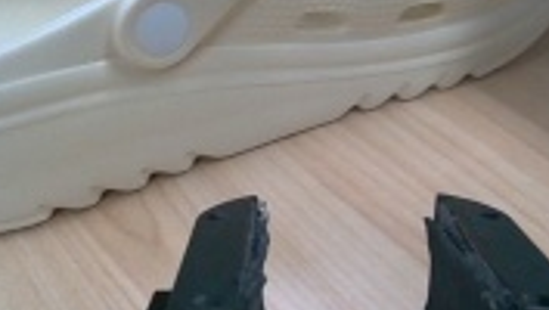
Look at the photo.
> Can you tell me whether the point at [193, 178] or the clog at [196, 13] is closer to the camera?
The clog at [196, 13].
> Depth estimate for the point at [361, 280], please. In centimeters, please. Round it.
About 19 cm.
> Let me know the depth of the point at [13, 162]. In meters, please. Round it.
About 0.19 m.
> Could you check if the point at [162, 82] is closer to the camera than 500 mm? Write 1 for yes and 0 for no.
1
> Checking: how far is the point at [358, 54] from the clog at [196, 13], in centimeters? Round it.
About 6 cm.
